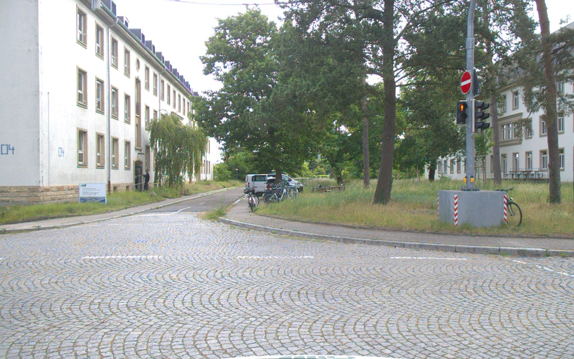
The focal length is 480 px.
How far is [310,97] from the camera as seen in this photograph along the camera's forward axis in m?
16.5

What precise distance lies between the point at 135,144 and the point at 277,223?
27455 mm

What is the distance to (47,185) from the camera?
24373 mm

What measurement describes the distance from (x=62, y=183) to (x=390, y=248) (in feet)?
69.5

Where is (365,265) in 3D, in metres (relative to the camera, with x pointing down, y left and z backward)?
(1.45, -1.27, -8.29)

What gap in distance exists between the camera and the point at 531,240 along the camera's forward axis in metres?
11.3

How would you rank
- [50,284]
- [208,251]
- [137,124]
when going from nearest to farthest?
[50,284]
[208,251]
[137,124]

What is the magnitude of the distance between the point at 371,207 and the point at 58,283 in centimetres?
1324

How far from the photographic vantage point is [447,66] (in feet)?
68.4

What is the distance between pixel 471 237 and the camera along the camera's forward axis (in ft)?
38.8

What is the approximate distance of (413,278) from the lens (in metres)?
7.14

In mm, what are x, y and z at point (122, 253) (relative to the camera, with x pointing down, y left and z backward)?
(1480, 3412, -9737)

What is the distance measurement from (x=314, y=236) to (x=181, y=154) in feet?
104

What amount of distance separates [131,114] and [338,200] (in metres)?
24.4

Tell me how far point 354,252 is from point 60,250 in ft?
20.5

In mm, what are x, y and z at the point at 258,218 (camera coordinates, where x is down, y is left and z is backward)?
(1464, 1234, -17826)

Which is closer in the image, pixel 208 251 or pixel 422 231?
pixel 208 251

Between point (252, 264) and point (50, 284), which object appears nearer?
point (50, 284)

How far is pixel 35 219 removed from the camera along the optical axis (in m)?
20.5

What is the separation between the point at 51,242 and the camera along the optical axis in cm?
1158

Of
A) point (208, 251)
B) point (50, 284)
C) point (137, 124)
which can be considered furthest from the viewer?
point (137, 124)

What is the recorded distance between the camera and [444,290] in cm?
637

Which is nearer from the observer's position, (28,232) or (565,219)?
(565,219)
